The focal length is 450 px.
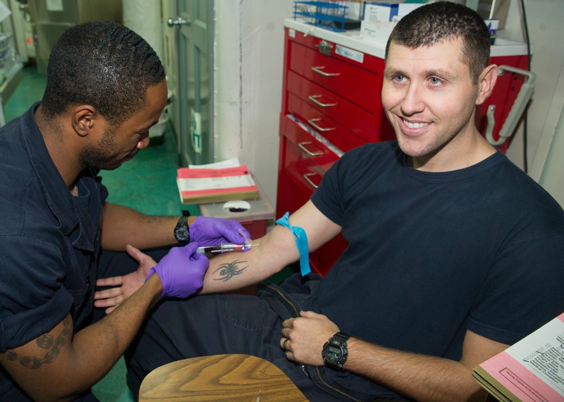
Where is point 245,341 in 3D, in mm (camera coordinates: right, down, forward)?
(-96, 367, 1169)

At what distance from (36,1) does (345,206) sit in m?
5.11

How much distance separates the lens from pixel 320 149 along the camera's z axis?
183 cm

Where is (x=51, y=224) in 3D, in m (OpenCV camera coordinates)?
(-0.50, 0.05, 0.96)

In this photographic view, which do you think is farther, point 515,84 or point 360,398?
point 515,84

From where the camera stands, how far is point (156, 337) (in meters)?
1.21

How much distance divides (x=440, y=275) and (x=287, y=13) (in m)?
1.60

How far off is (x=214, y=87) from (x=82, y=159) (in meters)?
1.27

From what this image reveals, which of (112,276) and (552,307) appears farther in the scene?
(112,276)

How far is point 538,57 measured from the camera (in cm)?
148

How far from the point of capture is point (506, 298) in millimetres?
873

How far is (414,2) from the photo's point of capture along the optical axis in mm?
1475

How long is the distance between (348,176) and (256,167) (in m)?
1.29

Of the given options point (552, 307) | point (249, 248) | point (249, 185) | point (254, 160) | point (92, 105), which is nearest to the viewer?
point (552, 307)

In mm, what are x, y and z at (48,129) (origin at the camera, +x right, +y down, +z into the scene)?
(-538, -166, 1033)

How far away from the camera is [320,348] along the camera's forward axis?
106 cm

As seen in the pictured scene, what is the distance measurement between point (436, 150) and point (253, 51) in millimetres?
1398

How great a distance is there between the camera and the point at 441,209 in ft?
3.33

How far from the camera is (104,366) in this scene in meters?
1.02

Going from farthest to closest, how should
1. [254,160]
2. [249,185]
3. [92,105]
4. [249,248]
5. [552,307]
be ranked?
1. [254,160]
2. [249,185]
3. [249,248]
4. [92,105]
5. [552,307]

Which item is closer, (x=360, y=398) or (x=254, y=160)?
(x=360, y=398)

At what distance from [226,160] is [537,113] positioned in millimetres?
1458

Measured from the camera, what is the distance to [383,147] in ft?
3.99
